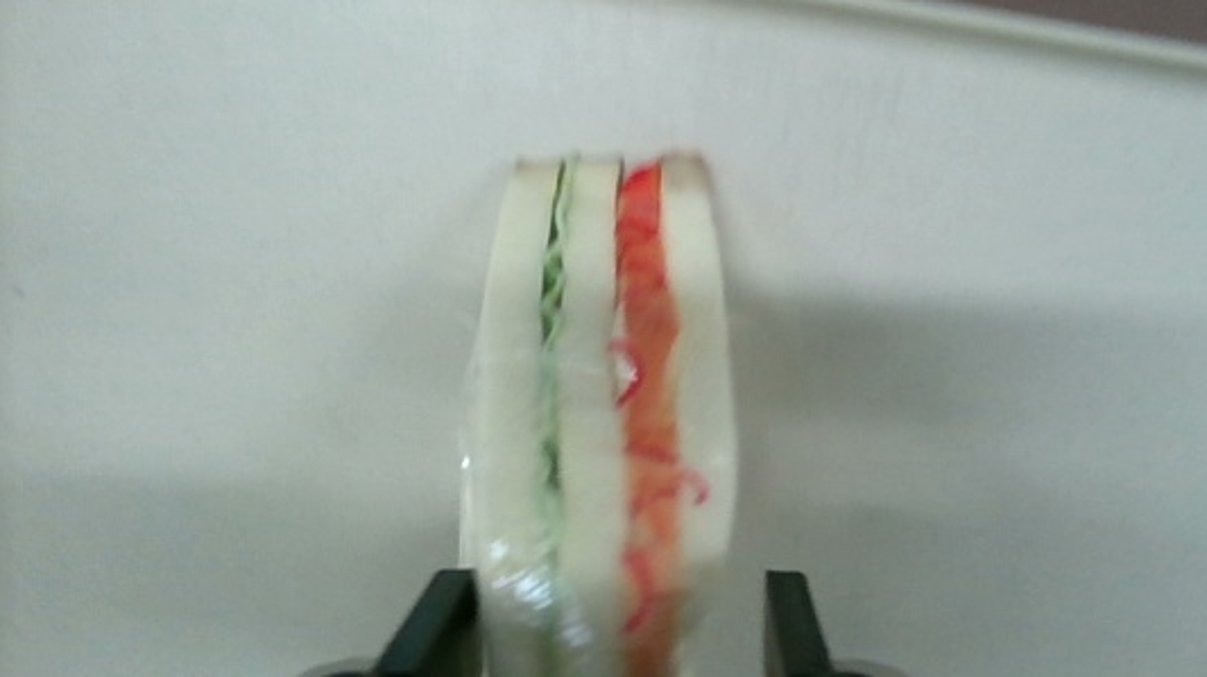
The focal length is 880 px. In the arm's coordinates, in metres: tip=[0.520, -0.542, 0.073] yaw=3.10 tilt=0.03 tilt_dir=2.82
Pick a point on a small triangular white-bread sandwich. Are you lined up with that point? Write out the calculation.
Small triangular white-bread sandwich: at (601, 521)
Where the gripper would land: (624, 609)
Offset right in the picture: about -0.002 m
Offset up in the picture: about 0.025 m
Picture right, in the arm's axes = (cos(yaw), sin(yaw)) = (cos(3.10), sin(3.10)) = (-0.999, 0.042)
Picture up, in the arm's axes = (-sin(yaw), cos(yaw)) = (-0.042, -0.999)
Move = offset right * picture right + offset up * picture up = -0.002 * (-0.999, 0.042) + 0.025 * (-0.042, -0.999) = (0.001, -0.025) m
Goal = tip + move = (0.520, -0.542) + (0.001, -0.025) = (0.521, -0.567) m
Length of the move = sqrt(0.001^2 + (-0.025)^2) = 0.025 m
Lined up (within 0.02 m)? 0.025 >= 0.02, so no
